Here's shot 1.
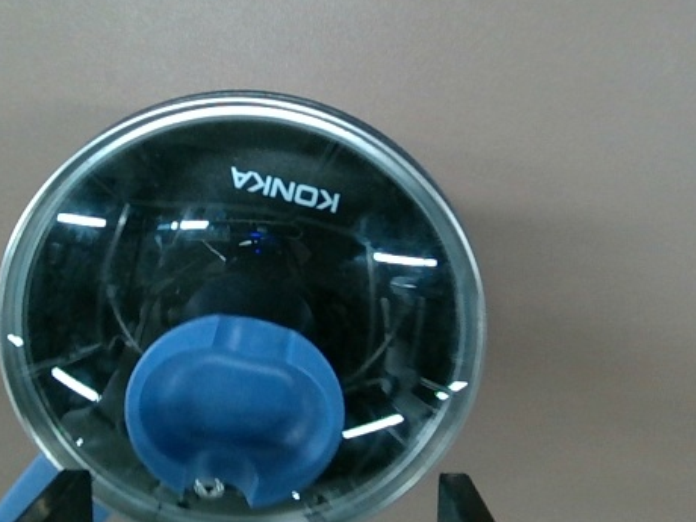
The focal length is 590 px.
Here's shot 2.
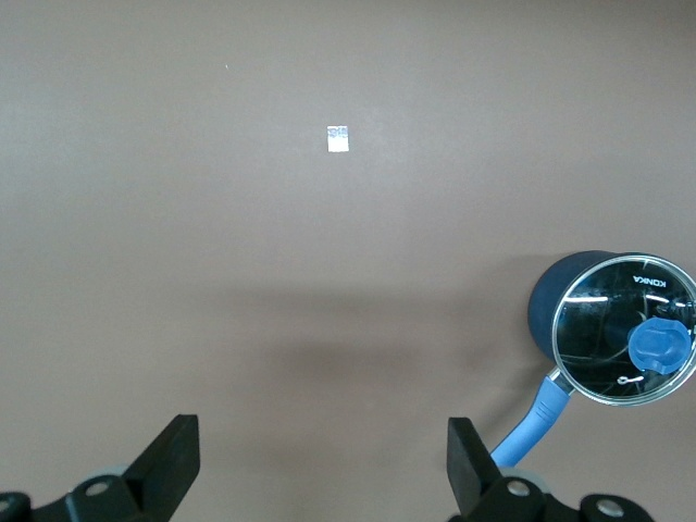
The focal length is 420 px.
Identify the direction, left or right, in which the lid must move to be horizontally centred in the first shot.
Right.
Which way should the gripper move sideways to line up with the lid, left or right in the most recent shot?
Right.
